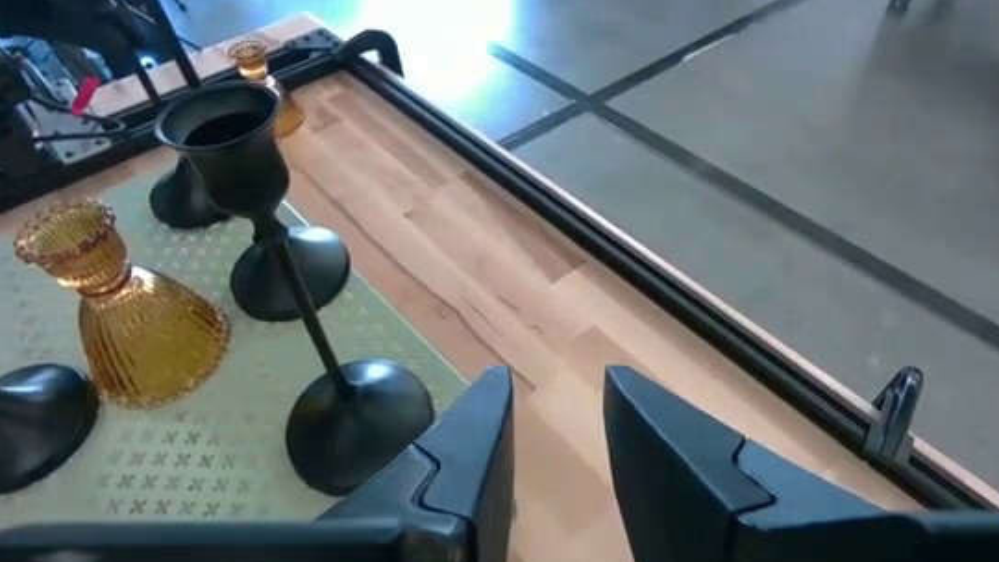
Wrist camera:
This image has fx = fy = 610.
The black holder located at <21, 422> - right of the hand or not? Yes or no?
No
How far forward until the jaws are level with the black holder located at <21, 422>? Tell me briefly.
Approx. 14 centimetres.
The black holder located at <21, 422> relative to the end effector axis, up/down, as seen from the wrist camera? Tell me briefly.
A correction of 9 centimetres down.
